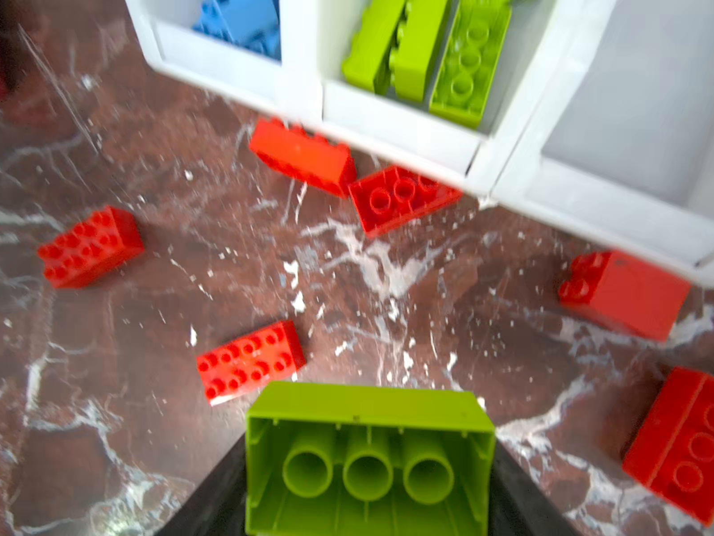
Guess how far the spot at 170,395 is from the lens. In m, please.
0.222
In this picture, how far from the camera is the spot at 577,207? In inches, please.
6.0
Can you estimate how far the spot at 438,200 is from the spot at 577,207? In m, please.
0.070
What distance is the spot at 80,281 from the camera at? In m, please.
0.232
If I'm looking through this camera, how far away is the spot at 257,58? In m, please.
0.179
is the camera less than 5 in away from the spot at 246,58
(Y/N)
N.
